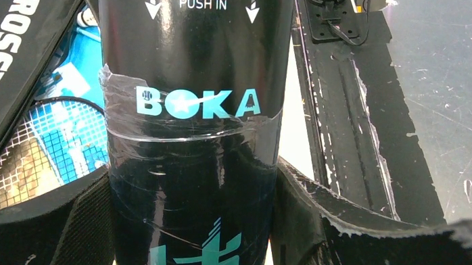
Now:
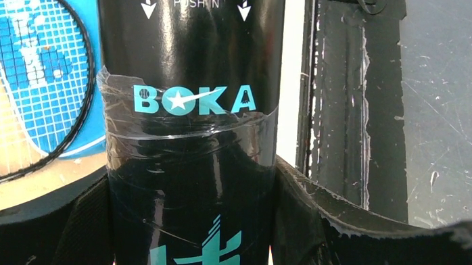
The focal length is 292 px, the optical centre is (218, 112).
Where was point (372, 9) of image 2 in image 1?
[357, 40]
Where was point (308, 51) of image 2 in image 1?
[309, 93]
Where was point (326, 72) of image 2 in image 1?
[327, 108]
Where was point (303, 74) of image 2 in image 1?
[307, 116]
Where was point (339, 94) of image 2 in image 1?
[345, 125]
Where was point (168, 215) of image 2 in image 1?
moved
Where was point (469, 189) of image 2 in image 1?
out of view
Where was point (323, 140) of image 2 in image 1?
[340, 173]
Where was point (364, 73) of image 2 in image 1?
[365, 100]
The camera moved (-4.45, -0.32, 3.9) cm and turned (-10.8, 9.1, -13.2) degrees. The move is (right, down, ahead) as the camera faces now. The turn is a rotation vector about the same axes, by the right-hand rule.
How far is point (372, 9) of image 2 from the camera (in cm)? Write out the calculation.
Match in image 1: (357, 40)
Lens distortion: small
Corrected for the turn = (357, 40) rotated by (10.8, -9.1, 13.2) degrees = (328, 15)
Shift in x = 328 - 372 = -44 px
Pixels from centre = 328 - 218 = 110 px
Depth = (focal length * move right - pixels from centre * move ahead) / shift = (292 * (-4.45) - 110 * 3.9) / (-44) = (-1299.4 - 429) / (-44) = -1728.4 / (-44) = 39.3 cm
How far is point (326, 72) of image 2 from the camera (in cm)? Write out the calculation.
Match in image 1: (327, 108)
Lens distortion: small
Corrected for the turn = (327, 108) rotated by (10.8, -9.1, 13.2) degrees = (282, 73)
Shift in x = 282 - 326 = -44 px
Pixels from centre = 282 - 218 = 64 px
Depth = (focal length * move right - pixels from centre * move ahead) / shift = (292 * (-4.45) - 64 * 3.9) / (-44) = (-1299.4 - 249.6) / (-44) = -1549 / (-44) = 35.2 cm
